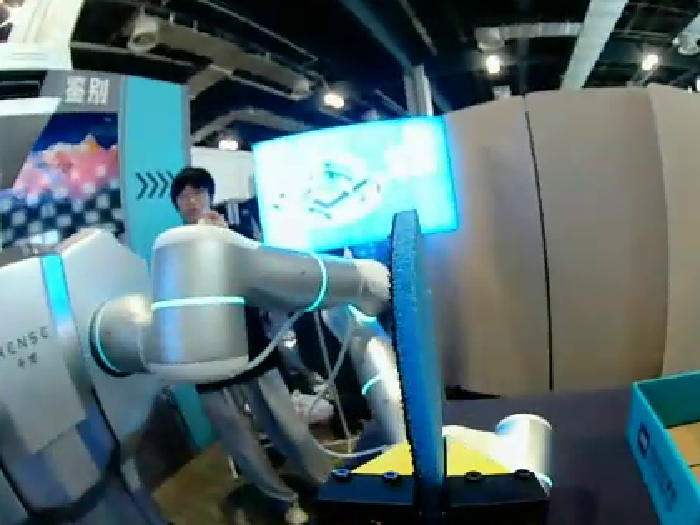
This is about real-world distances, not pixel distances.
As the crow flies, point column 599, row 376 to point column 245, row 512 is 7.0 feet.
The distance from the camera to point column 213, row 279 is 1.2 feet.
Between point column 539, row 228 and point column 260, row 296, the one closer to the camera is point column 260, row 296.
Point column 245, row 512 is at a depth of 4.9 feet.
